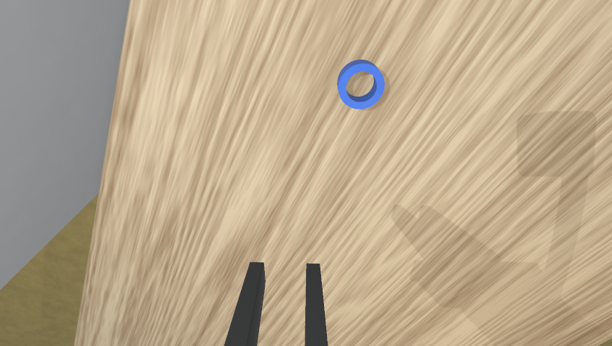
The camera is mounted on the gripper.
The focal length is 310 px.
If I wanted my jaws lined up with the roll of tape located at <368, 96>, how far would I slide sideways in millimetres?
right by 75 mm
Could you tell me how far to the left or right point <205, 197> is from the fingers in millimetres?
left by 132 mm
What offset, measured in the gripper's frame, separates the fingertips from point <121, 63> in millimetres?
left by 191 mm; up by 50 mm; forward by 236 mm
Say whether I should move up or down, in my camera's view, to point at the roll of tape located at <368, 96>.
up
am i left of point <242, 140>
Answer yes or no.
no
